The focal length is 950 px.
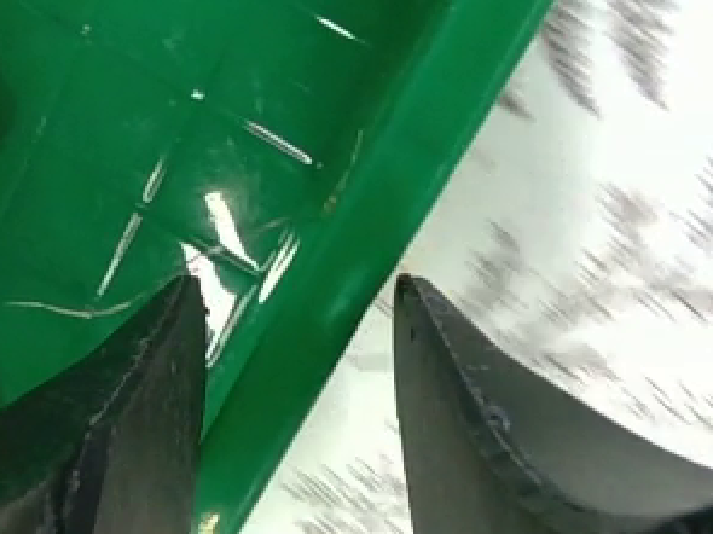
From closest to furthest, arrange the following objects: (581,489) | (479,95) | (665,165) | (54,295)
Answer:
(581,489)
(479,95)
(665,165)
(54,295)

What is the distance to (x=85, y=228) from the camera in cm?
19.6

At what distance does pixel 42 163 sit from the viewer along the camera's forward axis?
0.194m

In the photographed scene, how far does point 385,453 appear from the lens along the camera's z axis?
203 mm

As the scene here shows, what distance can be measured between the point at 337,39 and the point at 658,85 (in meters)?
0.061

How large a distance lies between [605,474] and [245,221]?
124 millimetres

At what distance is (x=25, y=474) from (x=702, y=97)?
14.4 centimetres

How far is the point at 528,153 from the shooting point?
0.183 metres

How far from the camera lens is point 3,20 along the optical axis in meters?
0.188

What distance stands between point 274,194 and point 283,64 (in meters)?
0.026

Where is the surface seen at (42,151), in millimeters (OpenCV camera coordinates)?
(-66, -24, 194)

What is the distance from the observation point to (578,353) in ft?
0.628

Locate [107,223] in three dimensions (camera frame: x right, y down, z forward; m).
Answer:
(-0.052, -0.009, 0.195)

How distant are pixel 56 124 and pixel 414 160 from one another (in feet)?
0.281

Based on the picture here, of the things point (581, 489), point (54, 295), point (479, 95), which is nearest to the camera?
point (581, 489)

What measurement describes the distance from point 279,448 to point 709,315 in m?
0.087

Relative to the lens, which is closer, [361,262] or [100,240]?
[361,262]

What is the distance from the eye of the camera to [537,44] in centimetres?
17.8

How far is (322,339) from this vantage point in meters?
0.153

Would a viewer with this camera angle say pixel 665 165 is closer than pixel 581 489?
No

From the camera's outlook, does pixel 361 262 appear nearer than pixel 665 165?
Yes

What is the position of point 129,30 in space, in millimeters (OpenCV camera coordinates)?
(-46, -48, 185)

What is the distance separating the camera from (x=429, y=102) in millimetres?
144
